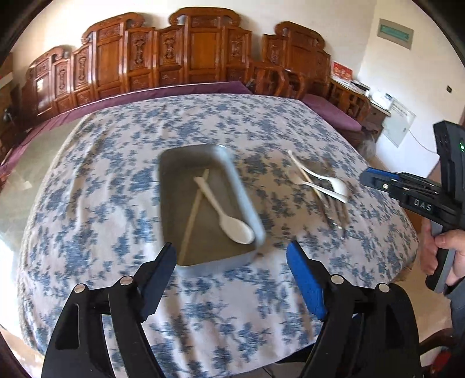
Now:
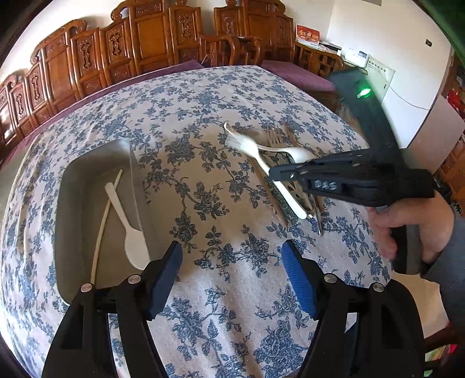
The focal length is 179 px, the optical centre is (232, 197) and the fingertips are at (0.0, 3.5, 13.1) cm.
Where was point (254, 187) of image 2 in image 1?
[309, 201]
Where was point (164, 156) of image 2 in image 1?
[243, 167]
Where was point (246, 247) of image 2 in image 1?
[305, 239]
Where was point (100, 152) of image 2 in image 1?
[195, 151]
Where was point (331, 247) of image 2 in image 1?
[354, 248]
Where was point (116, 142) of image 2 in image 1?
[210, 146]
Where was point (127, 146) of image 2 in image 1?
[223, 152]
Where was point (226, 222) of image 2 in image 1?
[293, 221]
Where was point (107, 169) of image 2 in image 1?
[194, 166]
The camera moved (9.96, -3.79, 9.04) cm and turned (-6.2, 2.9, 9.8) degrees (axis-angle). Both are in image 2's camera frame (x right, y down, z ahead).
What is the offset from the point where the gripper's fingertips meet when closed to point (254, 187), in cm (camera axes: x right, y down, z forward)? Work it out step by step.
In image 1: (309, 201)
Lens distortion: too large to triangulate
Depth by eye: about 24.5 cm
Right of the camera: about 3.1 cm
Down from the camera: about -1.5 cm
From the fingertips = (right, down, depth) - fingertips = (3.1, -1.5, 24.5) - (0.0, 3.5, 13.1) = (3.1, -5.0, 11.4) cm
Would the fingertips close on that exact spot? no
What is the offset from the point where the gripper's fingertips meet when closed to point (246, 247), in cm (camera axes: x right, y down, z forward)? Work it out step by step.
In image 1: (305, 239)
Lens distortion: too large to triangulate
Depth by eye: about 19.5 cm
Right of the camera: about 1.5 cm
Down from the camera: about 5.6 cm
From the fingertips = (right, down, depth) - fingertips = (1.5, 5.6, 19.5) - (0.0, 3.5, 13.1) = (1.5, 2.1, 6.4) cm
Would the fingertips close on that exact spot? no
